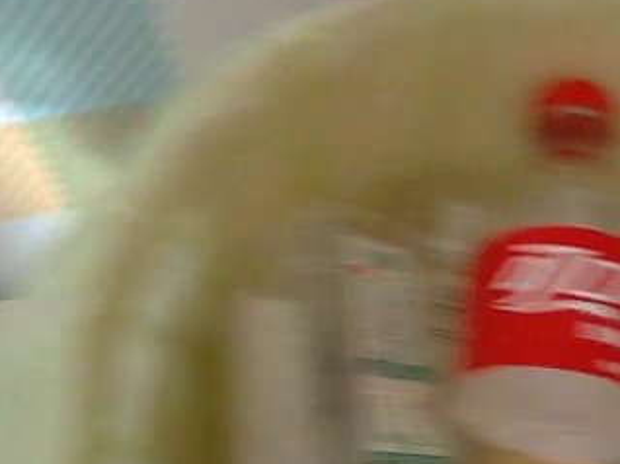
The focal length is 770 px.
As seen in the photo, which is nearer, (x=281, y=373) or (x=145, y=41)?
(x=281, y=373)

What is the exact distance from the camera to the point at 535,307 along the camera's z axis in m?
0.209

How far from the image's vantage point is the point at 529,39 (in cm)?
26.6

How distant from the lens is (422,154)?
1.032ft

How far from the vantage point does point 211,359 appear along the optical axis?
10.15 inches

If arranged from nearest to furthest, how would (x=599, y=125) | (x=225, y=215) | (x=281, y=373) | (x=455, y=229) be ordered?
1. (x=281, y=373)
2. (x=225, y=215)
3. (x=599, y=125)
4. (x=455, y=229)

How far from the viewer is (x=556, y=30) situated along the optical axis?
0.859 ft

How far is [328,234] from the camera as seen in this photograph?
251 mm

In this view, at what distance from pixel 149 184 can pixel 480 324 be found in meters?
0.100

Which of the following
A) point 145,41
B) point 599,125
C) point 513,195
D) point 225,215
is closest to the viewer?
point 225,215

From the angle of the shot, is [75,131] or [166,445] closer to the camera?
[166,445]

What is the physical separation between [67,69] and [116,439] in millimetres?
227

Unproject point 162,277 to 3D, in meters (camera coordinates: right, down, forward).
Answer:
(-0.044, 0.013, 0.234)

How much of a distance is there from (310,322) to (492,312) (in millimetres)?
56

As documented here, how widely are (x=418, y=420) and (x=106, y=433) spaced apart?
0.086 m

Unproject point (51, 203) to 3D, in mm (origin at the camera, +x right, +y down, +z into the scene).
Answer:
(-157, -18, 465)

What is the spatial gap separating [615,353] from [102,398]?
13.2 centimetres

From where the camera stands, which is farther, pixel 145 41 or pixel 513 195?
pixel 145 41

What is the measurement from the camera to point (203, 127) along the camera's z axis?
221 mm

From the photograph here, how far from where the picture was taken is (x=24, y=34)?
0.349 m

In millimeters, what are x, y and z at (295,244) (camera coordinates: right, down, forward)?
(-5, 4, 253)

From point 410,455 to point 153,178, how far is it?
0.104m

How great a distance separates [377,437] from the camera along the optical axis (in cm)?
21.8
